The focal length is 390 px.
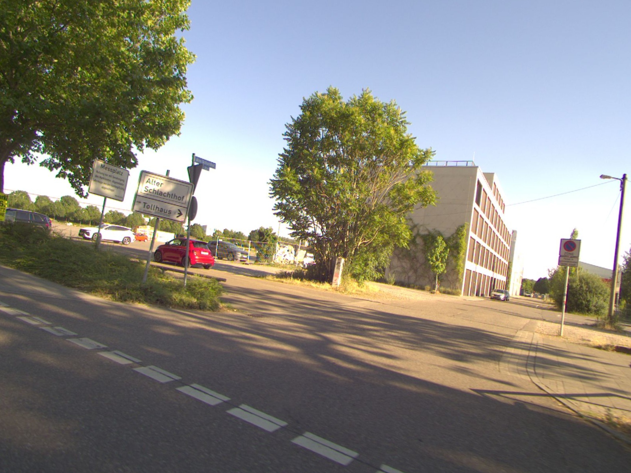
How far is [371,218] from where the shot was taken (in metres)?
19.6

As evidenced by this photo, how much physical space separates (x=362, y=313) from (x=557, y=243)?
7.47m

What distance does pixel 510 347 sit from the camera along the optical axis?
972cm

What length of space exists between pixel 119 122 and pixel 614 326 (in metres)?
25.5

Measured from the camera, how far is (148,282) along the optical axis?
10232 mm

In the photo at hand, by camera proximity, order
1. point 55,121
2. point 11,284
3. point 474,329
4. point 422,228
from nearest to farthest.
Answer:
point 11,284 → point 474,329 → point 55,121 → point 422,228

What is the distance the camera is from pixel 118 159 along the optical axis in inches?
497

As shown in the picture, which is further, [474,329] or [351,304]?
[351,304]

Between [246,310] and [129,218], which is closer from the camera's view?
[129,218]

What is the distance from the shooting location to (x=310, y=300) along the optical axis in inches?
563

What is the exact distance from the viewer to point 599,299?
42.1 m

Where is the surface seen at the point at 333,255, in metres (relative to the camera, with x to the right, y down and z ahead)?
(0.93, 0.96, 20.64)

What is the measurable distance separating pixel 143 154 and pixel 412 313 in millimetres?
12628

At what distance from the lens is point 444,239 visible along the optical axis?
45.3 m

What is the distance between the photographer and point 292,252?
128ft

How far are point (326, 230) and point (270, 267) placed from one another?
15297 millimetres

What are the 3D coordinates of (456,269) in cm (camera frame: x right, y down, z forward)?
(1605, 363, 4401)

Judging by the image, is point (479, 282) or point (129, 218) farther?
point (479, 282)

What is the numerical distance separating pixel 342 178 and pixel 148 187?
1326cm

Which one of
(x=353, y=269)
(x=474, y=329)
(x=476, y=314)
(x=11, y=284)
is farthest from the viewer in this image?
(x=353, y=269)

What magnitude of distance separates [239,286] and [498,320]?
1097 cm

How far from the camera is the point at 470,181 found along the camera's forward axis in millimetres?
44670

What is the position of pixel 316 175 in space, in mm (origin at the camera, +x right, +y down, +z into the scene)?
(46, -2776, 18642)
